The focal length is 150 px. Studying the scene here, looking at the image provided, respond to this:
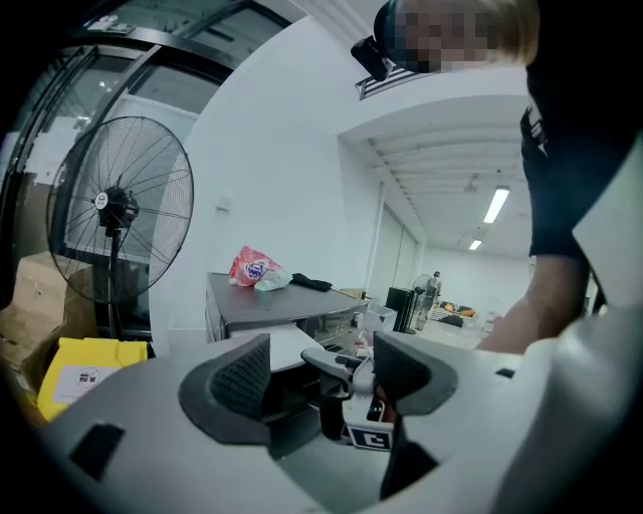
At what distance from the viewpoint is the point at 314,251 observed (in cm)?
151.1

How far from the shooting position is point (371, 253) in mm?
2341

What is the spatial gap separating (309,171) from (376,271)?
2.196m

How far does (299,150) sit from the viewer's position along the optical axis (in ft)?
3.974

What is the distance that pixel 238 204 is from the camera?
0.947 meters

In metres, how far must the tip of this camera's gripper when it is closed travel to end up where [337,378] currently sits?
0.166

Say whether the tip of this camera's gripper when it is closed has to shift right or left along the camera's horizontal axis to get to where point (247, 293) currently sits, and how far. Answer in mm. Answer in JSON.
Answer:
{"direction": "left", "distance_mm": 271}

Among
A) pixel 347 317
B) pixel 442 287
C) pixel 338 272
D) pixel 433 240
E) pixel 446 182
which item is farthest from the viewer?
pixel 433 240

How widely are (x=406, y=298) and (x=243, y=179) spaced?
2910 mm

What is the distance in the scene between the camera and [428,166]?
1.866 metres

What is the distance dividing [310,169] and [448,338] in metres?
4.707

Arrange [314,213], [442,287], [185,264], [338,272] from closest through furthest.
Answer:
[185,264] < [314,213] < [338,272] < [442,287]

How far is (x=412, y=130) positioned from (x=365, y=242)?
1665mm

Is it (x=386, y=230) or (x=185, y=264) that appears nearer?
(x=185, y=264)

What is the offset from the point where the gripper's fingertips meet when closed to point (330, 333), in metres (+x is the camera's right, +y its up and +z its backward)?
(0.016, -0.211, -0.379)

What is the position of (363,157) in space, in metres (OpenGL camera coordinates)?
(0.582, 1.458, -1.921)

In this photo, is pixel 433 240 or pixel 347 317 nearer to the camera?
pixel 347 317

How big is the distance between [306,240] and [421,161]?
2134 mm

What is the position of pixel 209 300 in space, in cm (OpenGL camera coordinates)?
(-43.3, -16.6, -48.7)

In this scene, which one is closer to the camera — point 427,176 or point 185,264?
point 185,264

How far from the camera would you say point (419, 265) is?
16.074 ft

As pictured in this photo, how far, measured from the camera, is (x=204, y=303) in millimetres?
852

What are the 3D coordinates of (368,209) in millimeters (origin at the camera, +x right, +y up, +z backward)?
(682, 728, -2174)

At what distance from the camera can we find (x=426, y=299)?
3927 mm

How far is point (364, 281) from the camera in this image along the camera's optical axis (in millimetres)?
2335

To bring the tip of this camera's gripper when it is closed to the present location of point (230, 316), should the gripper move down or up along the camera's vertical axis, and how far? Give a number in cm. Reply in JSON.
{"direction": "down", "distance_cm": 8.6}

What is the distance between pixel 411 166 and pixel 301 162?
189.4cm
